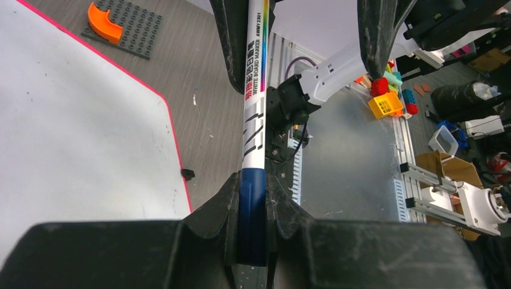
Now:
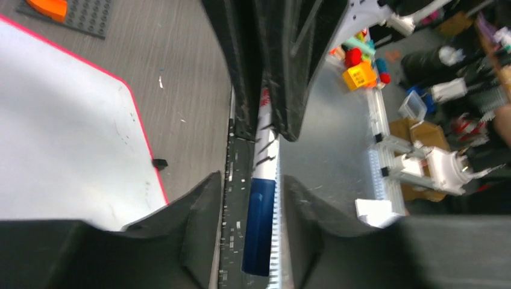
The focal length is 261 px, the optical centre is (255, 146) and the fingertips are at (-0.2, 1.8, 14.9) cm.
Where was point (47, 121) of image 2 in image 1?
[97, 126]
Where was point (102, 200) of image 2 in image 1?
[135, 201]
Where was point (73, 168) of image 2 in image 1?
[113, 170]
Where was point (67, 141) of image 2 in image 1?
[110, 145]
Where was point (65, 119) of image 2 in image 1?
[111, 126]
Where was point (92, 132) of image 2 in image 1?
[131, 140]
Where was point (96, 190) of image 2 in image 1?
[131, 192]
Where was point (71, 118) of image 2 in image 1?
[115, 126]
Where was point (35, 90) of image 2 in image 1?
[91, 98]
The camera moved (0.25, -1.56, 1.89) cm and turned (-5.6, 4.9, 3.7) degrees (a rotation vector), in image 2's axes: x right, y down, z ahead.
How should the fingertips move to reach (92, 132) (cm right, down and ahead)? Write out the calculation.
Match in image 1: (131, 140)
Lens distortion: small
Without the rotation = (131, 140) rotated by (5.6, -4.9, -3.7) degrees = (101, 123)
Parallax in x = 101 - 92 = 9 px, too small to triangulate
Depth: about 32.0 cm
Right of the camera: about -20.2 cm
Down from the camera: about -1.7 cm
Offset = (right, down, depth) - fingertips = (-20.2, -1.7, 32.0) - (-0.2, 1.8, 14.9) = (-20.0, -3.5, 17.1) cm
Is that point where the fingertips would close? no
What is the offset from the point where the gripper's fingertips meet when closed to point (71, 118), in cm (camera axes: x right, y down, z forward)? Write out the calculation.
Match in image 1: (115, 126)
Lens distortion: small, but the parallax is too slight for a reliable depth
Depth: about 29.4 cm
Right of the camera: about -21.0 cm
Down from the camera: about -3.2 cm
Offset = (right, down, depth) - fingertips = (-21.0, -3.2, 29.4) - (-0.2, 1.8, 14.9) = (-20.8, -5.0, 14.5) cm
Is that point where the fingertips would close? no
